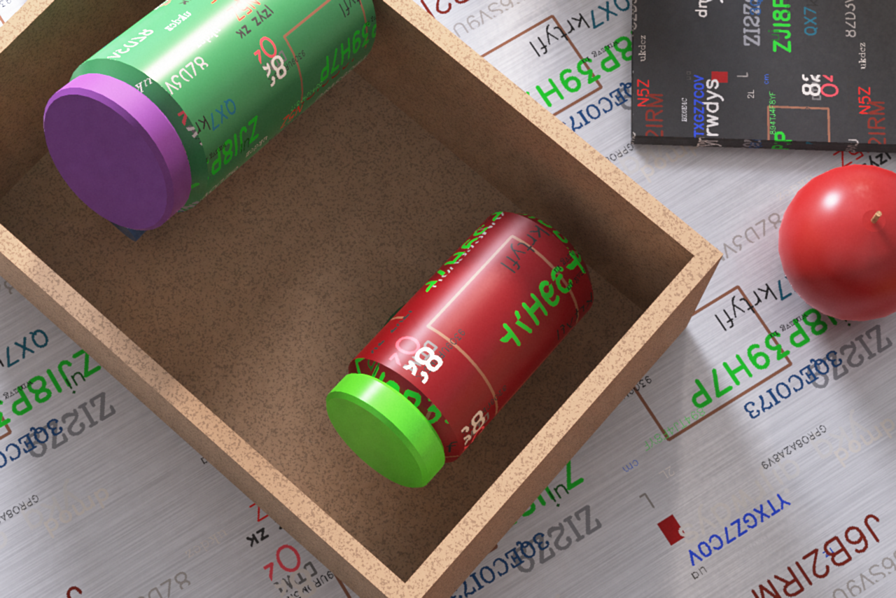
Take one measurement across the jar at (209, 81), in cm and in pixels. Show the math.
Real span ≈ 7.1 cm
Opposite edges: (150, 12), (265, 145)
Apparent span = √((265 - 150)² + (145 - 12)²) = 176 px
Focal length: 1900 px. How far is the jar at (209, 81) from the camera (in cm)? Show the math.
Depth = focal length · real span / apparent span = 1900 · 7.1 / 176 = 76.6 cm
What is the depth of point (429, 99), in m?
0.890
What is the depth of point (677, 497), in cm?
88.9
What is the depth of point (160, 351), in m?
0.903
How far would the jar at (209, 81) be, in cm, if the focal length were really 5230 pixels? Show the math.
Depth = focal length · real span / apparent span = 5230 · 7.1 / 176 = 211.0 cm
